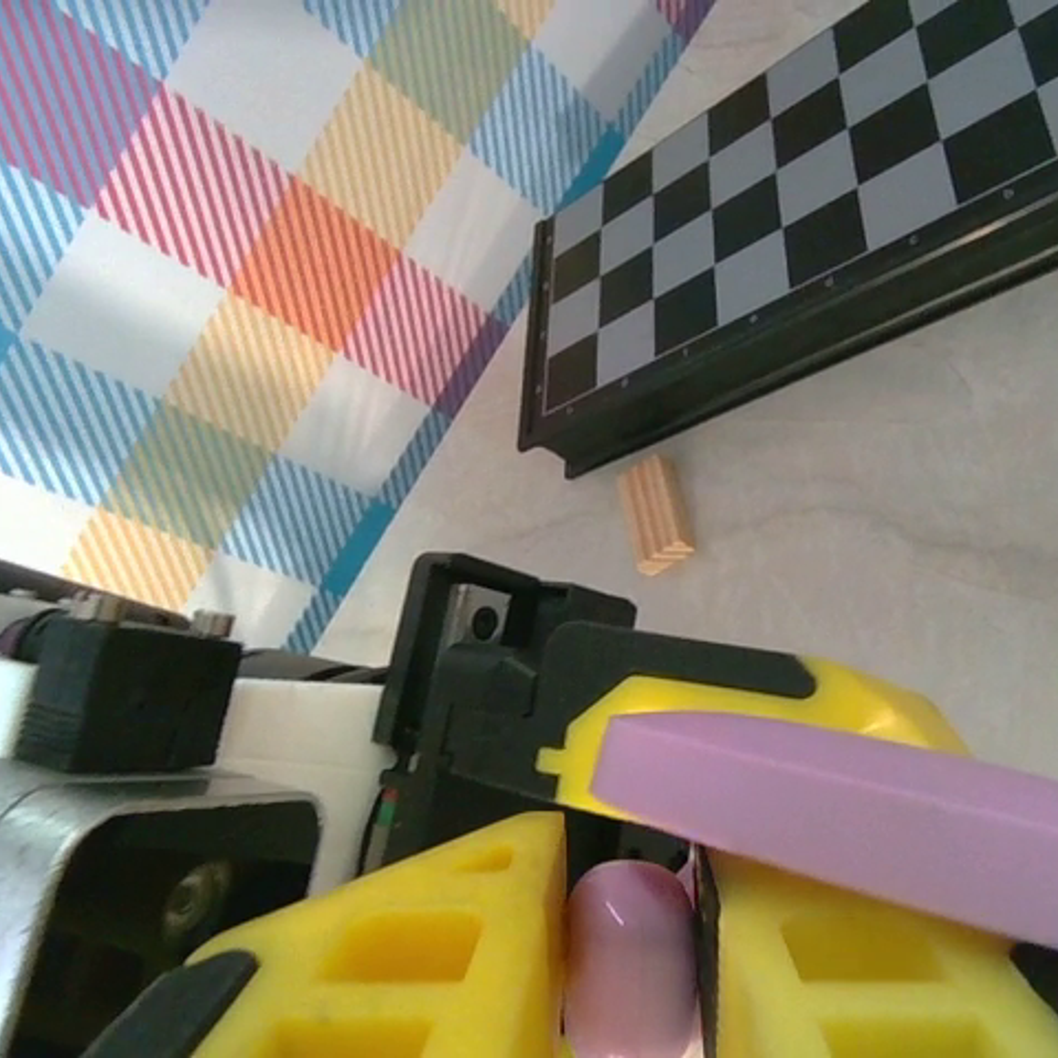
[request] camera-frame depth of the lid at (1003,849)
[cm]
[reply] 6.0 cm
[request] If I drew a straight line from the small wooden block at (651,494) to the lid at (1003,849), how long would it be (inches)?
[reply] 15.5 in
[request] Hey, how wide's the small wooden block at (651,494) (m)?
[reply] 0.031 m
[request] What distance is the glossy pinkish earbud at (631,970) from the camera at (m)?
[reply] 0.086 m
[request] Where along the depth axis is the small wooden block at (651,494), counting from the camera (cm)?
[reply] 45.2 cm
